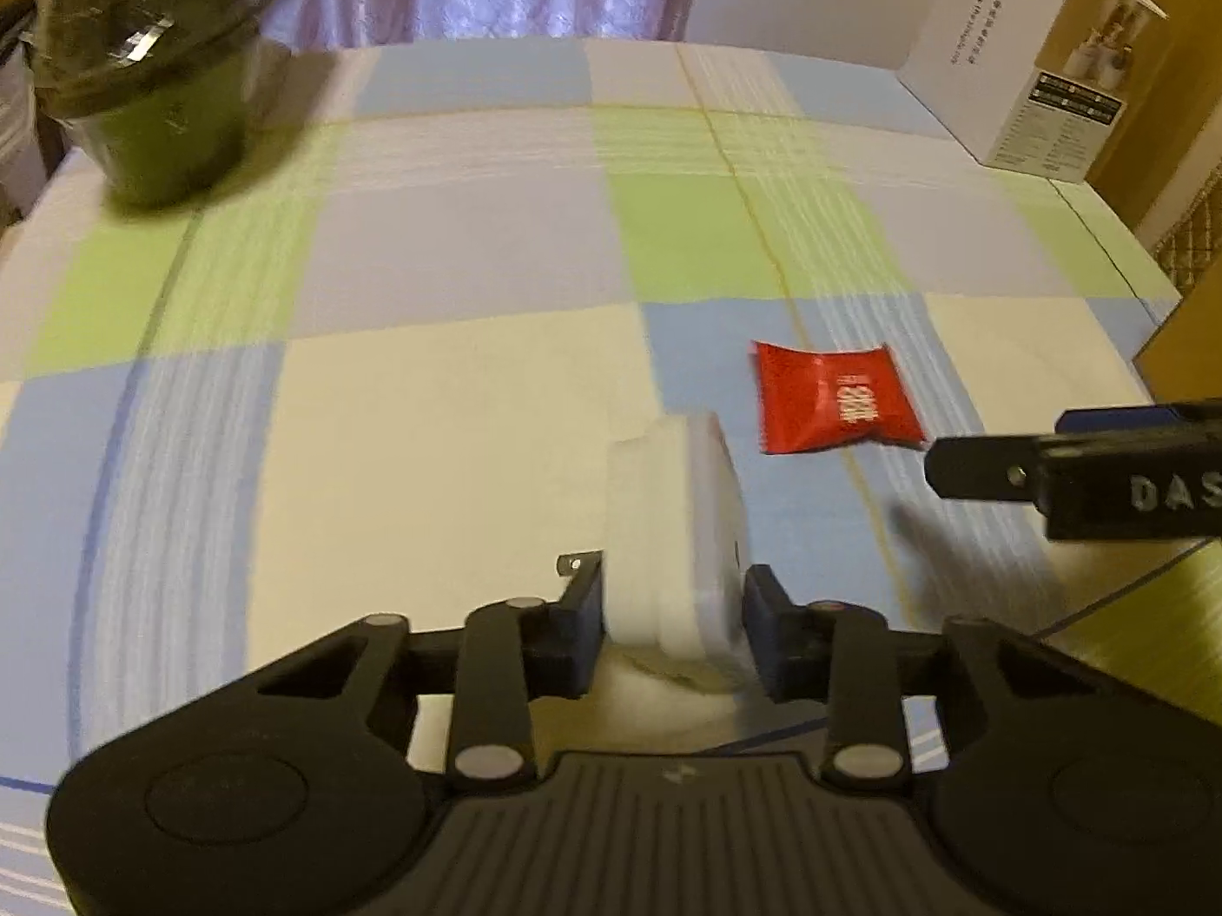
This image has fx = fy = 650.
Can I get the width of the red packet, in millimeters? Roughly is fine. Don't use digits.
Thirty-five millimetres.
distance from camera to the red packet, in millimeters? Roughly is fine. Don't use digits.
Two hundred thirty-nine millimetres.
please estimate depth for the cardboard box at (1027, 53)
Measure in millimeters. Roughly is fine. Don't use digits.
Three hundred fifty-four millimetres.
